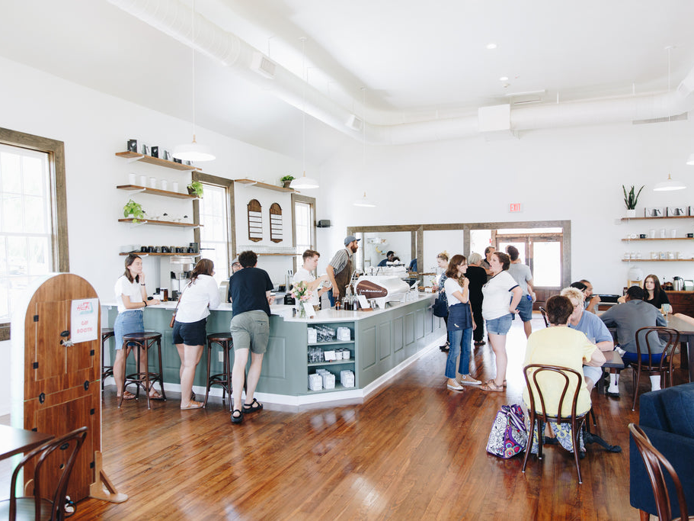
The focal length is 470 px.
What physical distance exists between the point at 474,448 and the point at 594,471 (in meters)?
0.85

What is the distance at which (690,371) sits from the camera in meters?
4.45

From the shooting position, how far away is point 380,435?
159 inches

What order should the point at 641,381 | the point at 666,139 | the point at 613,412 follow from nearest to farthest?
1. the point at 613,412
2. the point at 641,381
3. the point at 666,139

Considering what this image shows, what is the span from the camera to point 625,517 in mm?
2712

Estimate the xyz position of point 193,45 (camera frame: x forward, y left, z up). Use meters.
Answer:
(4.65, 1.52, 2.12)

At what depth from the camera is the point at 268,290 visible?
15.1ft

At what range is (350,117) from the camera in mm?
8023

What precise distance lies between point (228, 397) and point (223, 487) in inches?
78.4

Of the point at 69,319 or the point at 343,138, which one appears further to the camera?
the point at 343,138

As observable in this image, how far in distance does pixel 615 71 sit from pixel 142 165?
7228mm

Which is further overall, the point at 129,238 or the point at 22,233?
the point at 129,238

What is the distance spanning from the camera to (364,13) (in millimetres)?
5308

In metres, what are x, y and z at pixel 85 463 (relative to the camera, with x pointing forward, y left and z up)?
(2.97, 1.65, -1.28)

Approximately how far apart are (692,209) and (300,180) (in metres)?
6.99

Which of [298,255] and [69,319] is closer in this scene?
[69,319]

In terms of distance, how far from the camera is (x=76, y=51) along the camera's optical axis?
5224 millimetres

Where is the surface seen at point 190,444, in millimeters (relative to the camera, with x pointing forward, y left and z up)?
(3892, 1300, -1520)

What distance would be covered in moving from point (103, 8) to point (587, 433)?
606cm

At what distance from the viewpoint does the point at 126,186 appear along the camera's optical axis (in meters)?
6.00

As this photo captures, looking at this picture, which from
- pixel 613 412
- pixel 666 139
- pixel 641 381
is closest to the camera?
pixel 613 412

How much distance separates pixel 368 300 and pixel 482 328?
10.4 feet

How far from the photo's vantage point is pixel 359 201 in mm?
8522
